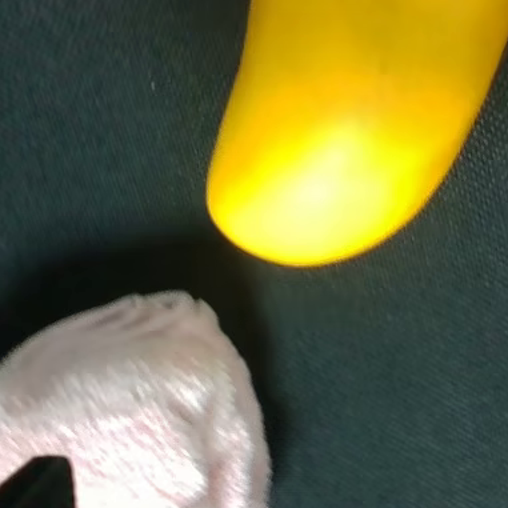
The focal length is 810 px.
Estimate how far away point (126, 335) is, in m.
0.226
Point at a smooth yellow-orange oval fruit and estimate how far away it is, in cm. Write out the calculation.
Pixel: (362, 86)
Opposite edges: (234, 85), (463, 141)
Apparent span = sqrt((463 - 234)^2 + (141 - 85)^2) = 236 px
Real span ≈ 5.7 cm
Depth = focal length * real span / apparent span = 810 * 5.7 / 236 = 19.6 cm
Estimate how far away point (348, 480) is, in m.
0.272
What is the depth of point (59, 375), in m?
0.214
